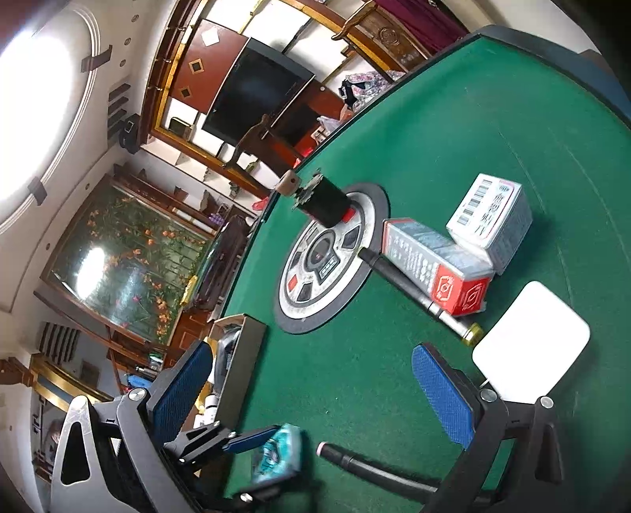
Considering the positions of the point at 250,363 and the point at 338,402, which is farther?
the point at 250,363

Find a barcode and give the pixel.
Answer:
(475, 202)

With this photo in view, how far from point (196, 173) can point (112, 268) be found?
1.707 m

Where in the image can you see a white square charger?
(531, 343)

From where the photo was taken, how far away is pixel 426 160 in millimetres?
224

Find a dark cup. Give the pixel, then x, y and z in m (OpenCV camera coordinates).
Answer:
(323,201), at (0.015, -0.090, 0.301)

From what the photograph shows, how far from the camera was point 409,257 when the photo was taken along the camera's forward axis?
14.8cm

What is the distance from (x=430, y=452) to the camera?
0.097 meters

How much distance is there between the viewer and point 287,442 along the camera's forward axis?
6.85 inches

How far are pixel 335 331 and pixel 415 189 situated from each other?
16.4cm

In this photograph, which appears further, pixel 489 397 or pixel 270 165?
pixel 270 165

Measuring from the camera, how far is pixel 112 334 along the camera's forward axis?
2.201 metres

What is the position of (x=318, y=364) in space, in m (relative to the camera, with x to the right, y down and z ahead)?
(0.006, 0.089, 0.222)

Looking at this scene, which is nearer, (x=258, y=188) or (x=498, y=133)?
(x=498, y=133)

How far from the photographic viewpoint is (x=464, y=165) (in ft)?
0.569

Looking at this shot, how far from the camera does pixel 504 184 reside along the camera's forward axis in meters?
0.098

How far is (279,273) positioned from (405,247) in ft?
0.941

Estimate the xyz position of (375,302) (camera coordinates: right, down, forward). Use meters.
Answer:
(0.054, 0.026, 0.201)

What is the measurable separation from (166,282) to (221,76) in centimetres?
257.2

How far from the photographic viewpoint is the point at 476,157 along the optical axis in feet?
0.536
